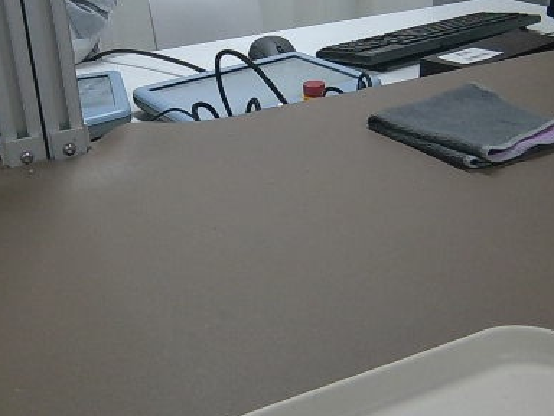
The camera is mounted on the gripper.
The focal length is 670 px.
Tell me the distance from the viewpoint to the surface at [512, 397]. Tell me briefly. About 287 millimeters.
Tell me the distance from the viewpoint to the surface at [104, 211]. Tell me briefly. About 443 millimeters.
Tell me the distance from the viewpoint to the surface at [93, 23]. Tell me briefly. About 1174 millimeters.
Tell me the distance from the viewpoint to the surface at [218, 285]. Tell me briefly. About 366 millimeters.
